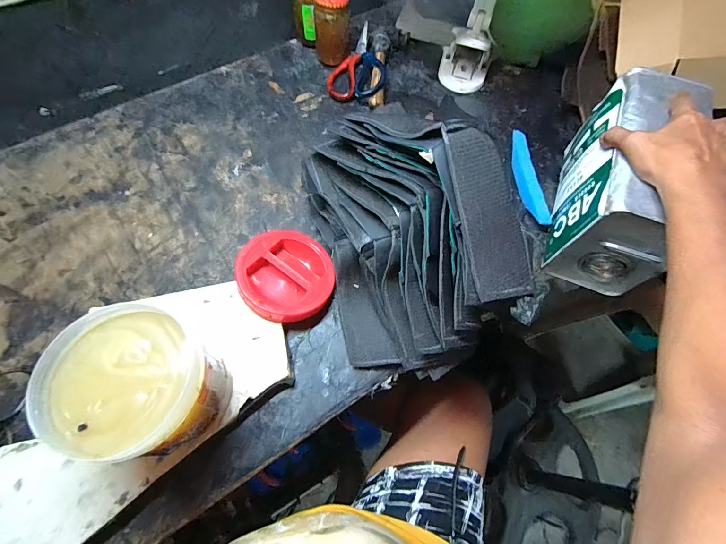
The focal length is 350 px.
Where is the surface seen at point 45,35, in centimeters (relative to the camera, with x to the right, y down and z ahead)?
(-46.7, -34.8, 51.3)

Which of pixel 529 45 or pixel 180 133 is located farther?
pixel 529 45

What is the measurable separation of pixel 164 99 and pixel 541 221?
65.0 cm

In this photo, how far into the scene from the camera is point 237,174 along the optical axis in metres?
0.546

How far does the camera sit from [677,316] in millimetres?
278

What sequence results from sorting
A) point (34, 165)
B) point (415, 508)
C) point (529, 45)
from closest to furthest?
point (415, 508), point (34, 165), point (529, 45)

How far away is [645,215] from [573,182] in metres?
0.131

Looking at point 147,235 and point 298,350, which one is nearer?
point 298,350

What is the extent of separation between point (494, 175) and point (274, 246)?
0.275 m

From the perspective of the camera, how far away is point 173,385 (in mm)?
279

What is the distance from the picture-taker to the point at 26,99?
1.897 ft

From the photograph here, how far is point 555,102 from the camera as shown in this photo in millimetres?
628

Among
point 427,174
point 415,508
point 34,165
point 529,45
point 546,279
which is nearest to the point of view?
point 427,174

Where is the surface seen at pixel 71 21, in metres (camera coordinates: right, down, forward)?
(-0.429, -0.369, 0.513)

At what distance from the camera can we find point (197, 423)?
1.041 ft

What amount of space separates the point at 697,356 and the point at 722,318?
3.4 cm

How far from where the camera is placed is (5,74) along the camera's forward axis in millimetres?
533

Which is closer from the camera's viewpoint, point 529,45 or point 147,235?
point 147,235

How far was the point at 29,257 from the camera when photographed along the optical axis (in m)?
0.469

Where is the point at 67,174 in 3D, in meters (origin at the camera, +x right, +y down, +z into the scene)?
(-0.446, -0.146, 0.526)

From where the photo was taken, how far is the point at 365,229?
40.6 centimetres

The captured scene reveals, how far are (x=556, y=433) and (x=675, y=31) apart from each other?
1056 millimetres

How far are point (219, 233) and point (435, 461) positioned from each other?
45.5 cm
